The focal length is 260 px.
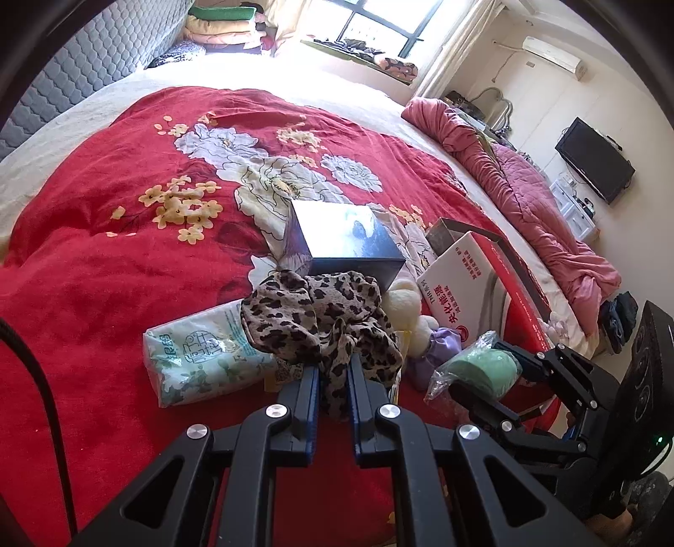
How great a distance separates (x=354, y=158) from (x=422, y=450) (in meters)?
0.47

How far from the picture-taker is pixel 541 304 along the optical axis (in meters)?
0.37

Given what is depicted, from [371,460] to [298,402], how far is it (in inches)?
1.28

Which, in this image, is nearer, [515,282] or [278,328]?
[278,328]

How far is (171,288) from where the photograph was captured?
0.16 meters

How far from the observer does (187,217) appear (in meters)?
0.20

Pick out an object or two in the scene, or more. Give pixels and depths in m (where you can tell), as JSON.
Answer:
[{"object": "red bedspread", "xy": [105, 274]}, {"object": "dark box", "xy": [341, 240], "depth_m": 0.177}]

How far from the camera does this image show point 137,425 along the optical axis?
106 mm

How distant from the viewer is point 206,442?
6.0 cm

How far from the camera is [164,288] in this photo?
15.9 centimetres

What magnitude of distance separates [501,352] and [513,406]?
0.262ft

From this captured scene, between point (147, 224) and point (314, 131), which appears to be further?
point (314, 131)

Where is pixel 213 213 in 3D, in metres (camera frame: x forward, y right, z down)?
(0.218, -0.115, -0.077)

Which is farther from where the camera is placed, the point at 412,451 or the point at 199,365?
the point at 199,365

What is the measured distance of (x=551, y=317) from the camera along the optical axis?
310mm

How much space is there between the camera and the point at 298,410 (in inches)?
3.14

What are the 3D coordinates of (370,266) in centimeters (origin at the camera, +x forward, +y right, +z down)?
(17.9, 2.5, -2.0)

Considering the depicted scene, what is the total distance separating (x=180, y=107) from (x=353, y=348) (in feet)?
1.65
